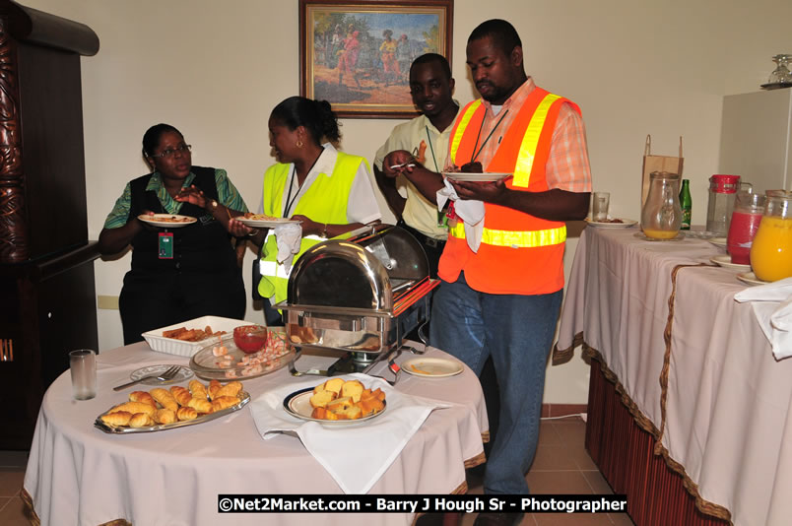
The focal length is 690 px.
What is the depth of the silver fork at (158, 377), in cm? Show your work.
Edges: (114, 391), (181, 366)
True span ≈ 21.5 cm
Apparent span = √((181 - 114)² + (391 - 366)²) = 72 px
Depth = focal length × true span / apparent span = 690 × 21.5 / 72 = 206.0 cm
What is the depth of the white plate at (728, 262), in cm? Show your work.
Edges: (709, 259), (750, 267)
True span ≈ 14.5 cm
Apparent span = √((750 - 709)² + (267 - 259)²) = 42 px
Depth = focal length × true span / apparent span = 690 × 14.5 / 42 = 238.2 cm
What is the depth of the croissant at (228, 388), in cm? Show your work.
Edges: (216, 391), (242, 390)
True span ≈ 7.0 cm
Apparent span = √((242 - 216)² + (391 - 390)²) = 26 px
Depth = focal length × true span / apparent span = 690 × 7.0 / 26 = 185.8 cm
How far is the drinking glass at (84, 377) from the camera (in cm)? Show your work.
Edges: (82, 349), (85, 400)
True span ≈ 14.3 cm
Apparent span = √((85 - 82)² + (400 - 349)²) = 51 px
Depth = focal length × true span / apparent span = 690 × 14.3 / 51 = 193.5 cm
